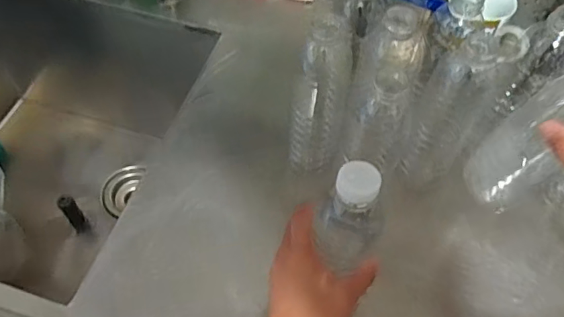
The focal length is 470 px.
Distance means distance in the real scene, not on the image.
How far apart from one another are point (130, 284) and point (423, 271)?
12.44 inches

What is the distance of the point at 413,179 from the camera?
1.859 feet

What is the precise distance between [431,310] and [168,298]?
277mm

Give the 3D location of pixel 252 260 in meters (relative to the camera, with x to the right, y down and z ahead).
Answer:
(-0.033, 0.112, 0.518)

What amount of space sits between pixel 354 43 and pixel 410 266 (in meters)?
0.251

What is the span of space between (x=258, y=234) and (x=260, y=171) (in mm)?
83

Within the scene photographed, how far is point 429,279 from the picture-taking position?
51.6cm

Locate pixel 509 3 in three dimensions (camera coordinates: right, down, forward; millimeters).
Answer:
(294, -201, 609)

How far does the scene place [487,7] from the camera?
0.621 m

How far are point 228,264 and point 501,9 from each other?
1.557 ft

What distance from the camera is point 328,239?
372 mm

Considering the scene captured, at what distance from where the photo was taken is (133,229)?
0.531m

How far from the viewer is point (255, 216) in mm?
544

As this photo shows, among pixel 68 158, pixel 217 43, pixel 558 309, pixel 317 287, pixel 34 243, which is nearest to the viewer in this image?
pixel 317 287

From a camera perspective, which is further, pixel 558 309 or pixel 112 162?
pixel 112 162

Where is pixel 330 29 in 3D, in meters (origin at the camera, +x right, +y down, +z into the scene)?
(0.044, -0.119, 0.432)

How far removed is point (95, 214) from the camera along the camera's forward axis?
3.119ft

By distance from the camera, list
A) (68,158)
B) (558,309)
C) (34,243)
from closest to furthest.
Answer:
(558,309), (34,243), (68,158)

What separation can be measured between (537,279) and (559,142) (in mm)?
207

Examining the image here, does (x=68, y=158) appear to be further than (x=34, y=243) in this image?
Yes

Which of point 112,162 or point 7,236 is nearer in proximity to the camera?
point 7,236

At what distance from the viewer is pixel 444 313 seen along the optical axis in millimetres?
500

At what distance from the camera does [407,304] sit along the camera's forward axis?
50.0 cm
